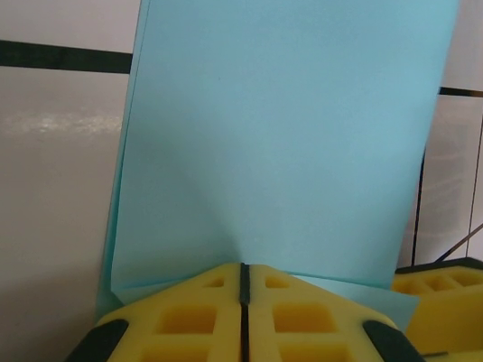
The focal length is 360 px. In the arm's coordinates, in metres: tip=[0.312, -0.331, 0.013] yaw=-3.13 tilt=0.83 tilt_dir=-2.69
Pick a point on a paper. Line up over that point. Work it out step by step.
Paper: pixel (287, 113)
Spot straight below the gripper: (234, 275)
Offset right in the picture ≈ 0.017 m
Offset up in the picture ≈ 0.044 m
Picture right, in the arm's axes = (cos(yaw), sin(yaw)) = (cos(-3.13), sin(-3.13)) = (-1.000, -0.012)
Picture up, in the arm's axes = (-sin(yaw), cos(yaw)) = (0.012, -1.000)
Move = offset right · picture right + offset up · picture up = 0.017 · (-1.000, -0.012) + 0.044 · (0.012, -1.000) = (-0.016, -0.044) m
New position = tip + move = (0.312, -0.331) + (-0.016, -0.044) = (0.296, -0.375) m
Distance to move = √((-0.016)² + (-0.044)²) = 0.047 m
Lined up to begin with (within 0.02 m)? 0.047 ≥ 0.02, so no
